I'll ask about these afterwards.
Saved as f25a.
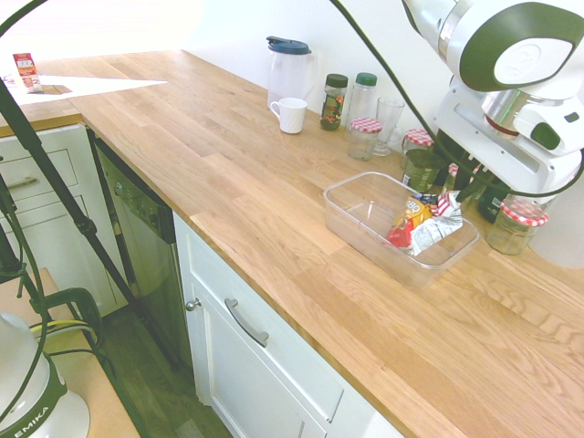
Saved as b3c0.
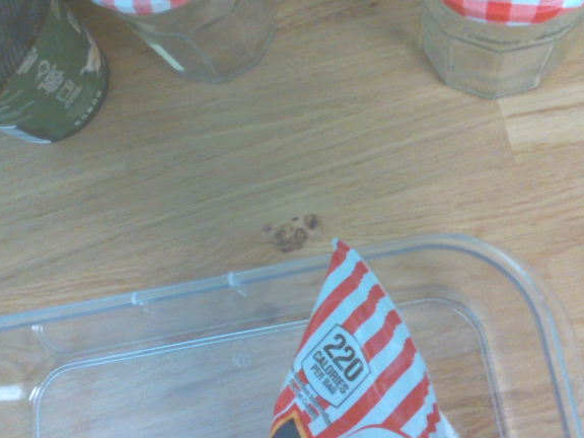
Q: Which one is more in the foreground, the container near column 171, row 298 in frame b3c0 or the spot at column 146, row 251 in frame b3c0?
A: container near column 171, row 298 in frame b3c0
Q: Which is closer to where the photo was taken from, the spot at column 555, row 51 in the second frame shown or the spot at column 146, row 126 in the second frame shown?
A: spot at column 555, row 51 in the second frame shown
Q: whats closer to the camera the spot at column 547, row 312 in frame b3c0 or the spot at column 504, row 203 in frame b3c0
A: spot at column 547, row 312 in frame b3c0
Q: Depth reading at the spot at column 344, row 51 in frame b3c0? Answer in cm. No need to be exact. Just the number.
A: 33
